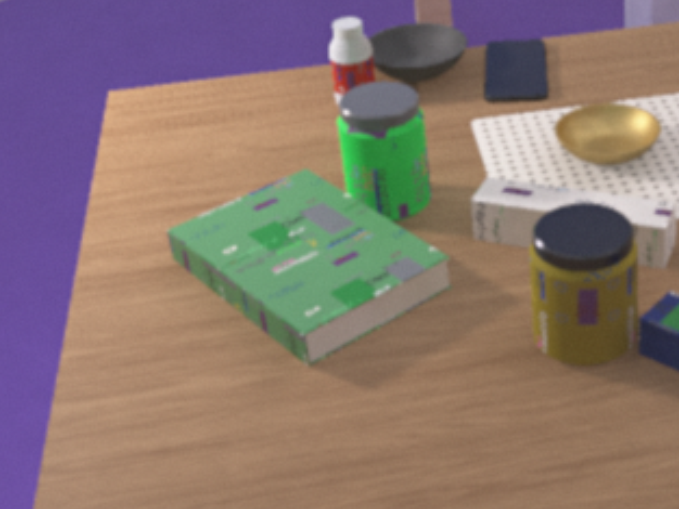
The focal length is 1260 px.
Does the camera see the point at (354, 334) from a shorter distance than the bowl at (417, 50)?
yes
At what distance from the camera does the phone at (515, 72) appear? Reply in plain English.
The phone at (515, 72) lies at roughly 139.3 centimeters from the camera.
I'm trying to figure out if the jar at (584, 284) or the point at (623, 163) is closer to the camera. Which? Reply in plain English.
Comparing how far the jar at (584, 284) and the point at (623, 163) are from the camera, the nearer is the jar at (584, 284).
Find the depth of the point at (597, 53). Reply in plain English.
The estimated depth of the point at (597, 53) from the camera is 143.1 centimeters.
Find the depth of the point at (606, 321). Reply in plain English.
The estimated depth of the point at (606, 321) from the camera is 94.4 centimeters.
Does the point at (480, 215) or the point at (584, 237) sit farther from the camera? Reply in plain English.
Between the point at (480, 215) and the point at (584, 237), the one lying at greater depth is the point at (480, 215).
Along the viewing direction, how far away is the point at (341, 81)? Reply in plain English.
The depth of the point at (341, 81) is 136.6 centimeters.
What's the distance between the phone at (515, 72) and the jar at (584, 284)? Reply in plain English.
The segment joining the phone at (515, 72) and the jar at (584, 284) has a length of 52.2 centimeters.
